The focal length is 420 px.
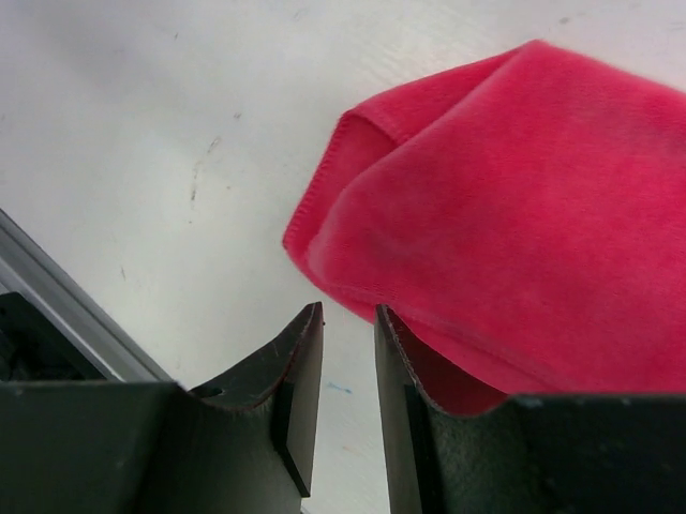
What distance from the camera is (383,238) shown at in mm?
210

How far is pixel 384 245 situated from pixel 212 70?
139 mm

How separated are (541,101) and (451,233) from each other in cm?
6.7

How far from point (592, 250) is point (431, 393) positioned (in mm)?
139

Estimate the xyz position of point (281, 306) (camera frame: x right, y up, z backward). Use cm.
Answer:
(-4.0, -2.5, -24.3)

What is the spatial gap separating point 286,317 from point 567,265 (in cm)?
14.8

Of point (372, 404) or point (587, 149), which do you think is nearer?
point (587, 149)

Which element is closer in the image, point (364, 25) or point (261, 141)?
point (364, 25)

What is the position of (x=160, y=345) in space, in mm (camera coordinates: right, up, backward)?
(-128, -55, -281)

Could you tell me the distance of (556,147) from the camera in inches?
6.94

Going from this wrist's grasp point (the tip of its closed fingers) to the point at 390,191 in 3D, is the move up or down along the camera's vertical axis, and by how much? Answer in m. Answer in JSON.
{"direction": "up", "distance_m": 0.053}

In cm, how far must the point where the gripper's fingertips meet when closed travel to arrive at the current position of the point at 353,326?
8.1

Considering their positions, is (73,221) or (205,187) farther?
(73,221)

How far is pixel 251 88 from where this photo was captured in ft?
0.748

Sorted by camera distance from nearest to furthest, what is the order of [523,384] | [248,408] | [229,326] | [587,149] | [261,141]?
[248,408] → [587,149] → [523,384] → [261,141] → [229,326]

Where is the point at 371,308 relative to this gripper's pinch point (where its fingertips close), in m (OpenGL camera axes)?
(0.012, -0.005, -0.069)

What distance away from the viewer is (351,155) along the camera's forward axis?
0.689 ft

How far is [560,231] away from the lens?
0.595 feet

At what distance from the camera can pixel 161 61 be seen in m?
0.245

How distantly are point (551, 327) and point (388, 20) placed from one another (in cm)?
16.1

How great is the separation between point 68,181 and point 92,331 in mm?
106

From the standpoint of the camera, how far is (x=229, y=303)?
10.04 inches

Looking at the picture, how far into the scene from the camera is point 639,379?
180 mm

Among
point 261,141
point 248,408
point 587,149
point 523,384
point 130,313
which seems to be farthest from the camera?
point 130,313

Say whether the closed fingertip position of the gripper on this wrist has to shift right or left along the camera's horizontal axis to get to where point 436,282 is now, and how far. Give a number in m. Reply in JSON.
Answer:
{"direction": "right", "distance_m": 0.043}

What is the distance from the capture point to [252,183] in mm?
237

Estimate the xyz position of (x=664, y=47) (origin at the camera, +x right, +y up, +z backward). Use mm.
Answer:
(122, 85, -163)
